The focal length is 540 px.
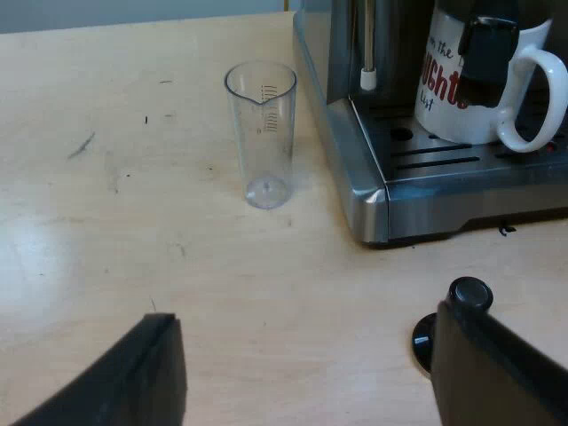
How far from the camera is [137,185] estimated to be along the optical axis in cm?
46.9

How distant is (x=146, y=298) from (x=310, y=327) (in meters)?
0.120

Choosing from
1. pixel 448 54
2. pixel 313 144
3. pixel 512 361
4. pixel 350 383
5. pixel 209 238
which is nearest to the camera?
pixel 512 361

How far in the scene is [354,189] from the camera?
1.299 ft

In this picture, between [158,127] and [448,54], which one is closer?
[448,54]

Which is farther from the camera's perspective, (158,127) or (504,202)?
(158,127)

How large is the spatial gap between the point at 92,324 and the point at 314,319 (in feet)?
0.504

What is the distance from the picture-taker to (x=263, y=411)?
33.3 cm

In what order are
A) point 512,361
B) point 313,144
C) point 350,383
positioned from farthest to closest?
point 313,144 → point 350,383 → point 512,361

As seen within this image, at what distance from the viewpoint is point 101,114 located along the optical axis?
1.760 feet

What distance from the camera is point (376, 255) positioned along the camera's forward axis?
41.8 cm

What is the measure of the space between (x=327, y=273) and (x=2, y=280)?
240 mm

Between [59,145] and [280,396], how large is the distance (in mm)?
323

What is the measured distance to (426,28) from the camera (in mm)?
423

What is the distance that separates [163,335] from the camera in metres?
0.103

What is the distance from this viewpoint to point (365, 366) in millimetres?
353

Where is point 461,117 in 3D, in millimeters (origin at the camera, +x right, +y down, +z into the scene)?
(128, -82, 405)

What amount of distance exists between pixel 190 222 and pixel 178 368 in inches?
13.07

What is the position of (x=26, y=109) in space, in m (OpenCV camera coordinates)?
(-0.264, -0.117, 0.542)

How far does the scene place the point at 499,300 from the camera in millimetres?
390

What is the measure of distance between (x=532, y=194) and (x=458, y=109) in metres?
0.085

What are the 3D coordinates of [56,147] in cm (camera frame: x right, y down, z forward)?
(-21.8, -7.3, 50.3)

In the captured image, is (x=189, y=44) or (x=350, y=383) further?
(x=189, y=44)
